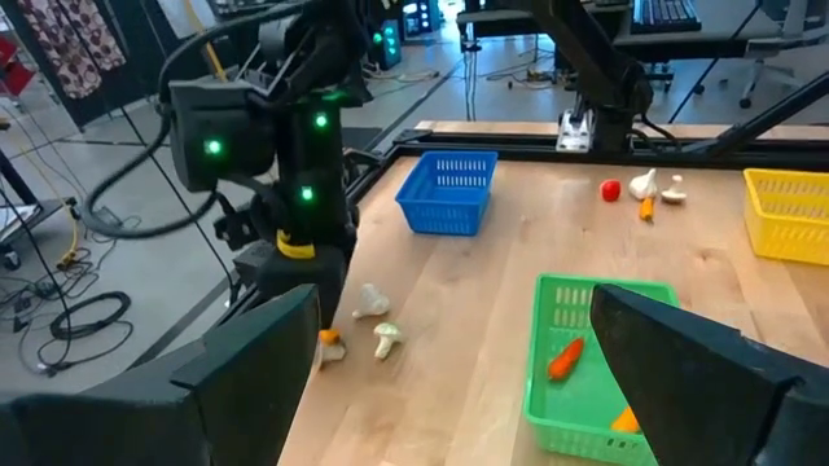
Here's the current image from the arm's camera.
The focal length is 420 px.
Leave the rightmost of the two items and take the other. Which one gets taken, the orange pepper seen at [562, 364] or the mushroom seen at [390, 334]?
the mushroom
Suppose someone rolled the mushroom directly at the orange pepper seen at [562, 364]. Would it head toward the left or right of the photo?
right
